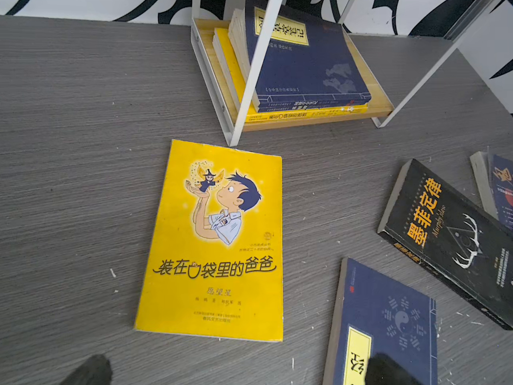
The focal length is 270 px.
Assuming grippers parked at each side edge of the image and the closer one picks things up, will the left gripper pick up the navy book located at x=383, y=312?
no
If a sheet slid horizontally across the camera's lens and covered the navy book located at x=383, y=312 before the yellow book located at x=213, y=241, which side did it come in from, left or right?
right
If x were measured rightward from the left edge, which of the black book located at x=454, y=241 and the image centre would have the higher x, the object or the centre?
the object
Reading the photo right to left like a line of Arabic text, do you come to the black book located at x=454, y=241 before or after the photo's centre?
before
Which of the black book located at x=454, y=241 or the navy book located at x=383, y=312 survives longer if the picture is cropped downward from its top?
the navy book
